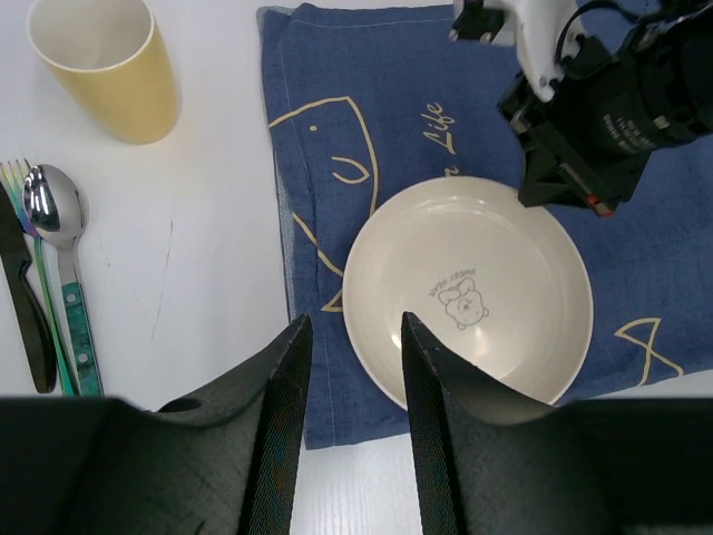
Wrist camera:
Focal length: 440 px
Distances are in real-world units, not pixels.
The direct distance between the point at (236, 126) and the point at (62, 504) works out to 0.400 m.
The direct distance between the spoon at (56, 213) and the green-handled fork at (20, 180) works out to 0.061 m.
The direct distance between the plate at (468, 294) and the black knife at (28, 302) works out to 0.338 m.
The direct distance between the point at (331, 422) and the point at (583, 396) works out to 0.202 m.
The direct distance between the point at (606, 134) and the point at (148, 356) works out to 0.337 m.
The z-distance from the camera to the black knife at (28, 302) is 0.319 m.
